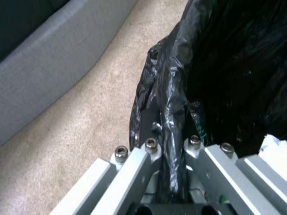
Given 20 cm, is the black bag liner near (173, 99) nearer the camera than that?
yes

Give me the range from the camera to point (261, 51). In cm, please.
17.7 cm

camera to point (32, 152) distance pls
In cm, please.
46.7 cm

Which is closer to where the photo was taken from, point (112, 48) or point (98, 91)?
point (98, 91)

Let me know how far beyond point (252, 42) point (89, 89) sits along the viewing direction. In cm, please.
36.9 cm

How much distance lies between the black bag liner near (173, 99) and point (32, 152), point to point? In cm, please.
53.8 cm

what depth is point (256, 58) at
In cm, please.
18.0 cm

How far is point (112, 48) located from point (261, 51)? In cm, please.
54.7 cm

